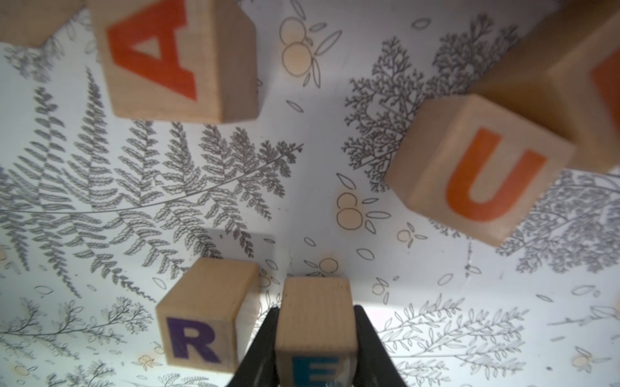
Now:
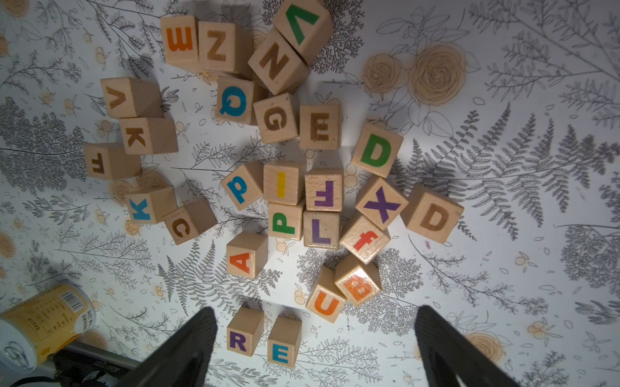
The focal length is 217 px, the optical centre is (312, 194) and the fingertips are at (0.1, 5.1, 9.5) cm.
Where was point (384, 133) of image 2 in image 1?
out of view
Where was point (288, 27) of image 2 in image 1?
out of view
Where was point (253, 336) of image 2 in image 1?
[234, 325]
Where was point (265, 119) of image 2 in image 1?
out of view
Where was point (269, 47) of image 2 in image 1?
out of view
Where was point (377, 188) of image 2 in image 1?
out of view
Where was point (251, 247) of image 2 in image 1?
out of view
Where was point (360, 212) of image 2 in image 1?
out of view
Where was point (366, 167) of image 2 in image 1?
out of view
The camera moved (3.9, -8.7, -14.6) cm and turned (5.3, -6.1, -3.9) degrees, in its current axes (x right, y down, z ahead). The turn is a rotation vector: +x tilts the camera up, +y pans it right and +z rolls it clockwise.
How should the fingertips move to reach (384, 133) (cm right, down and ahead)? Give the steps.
In image 1: out of view, so can't triangulate
Depth ≈ 15.3 cm
Right of the camera ≈ 5.0 cm
Down from the camera ≈ -4.0 cm
Offset = (right, down, depth) - fingertips = (5.0, -4.0, 15.3) - (0.1, 5.1, 9.5) = (4.9, -9.1, 5.8) cm
Would closing now pinch that exact spot? no
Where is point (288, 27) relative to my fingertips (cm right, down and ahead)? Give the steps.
In image 1: out of view, so can't triangulate
Depth ≈ 14.8 cm
Right of the camera ≈ -1.7 cm
Down from the camera ≈ -10.7 cm
Offset = (right, down, depth) - fingertips = (-1.7, -10.7, 14.8) - (0.1, 5.1, 9.5) = (-1.8, -15.8, 5.3) cm
Would closing now pinch that exact spot? no
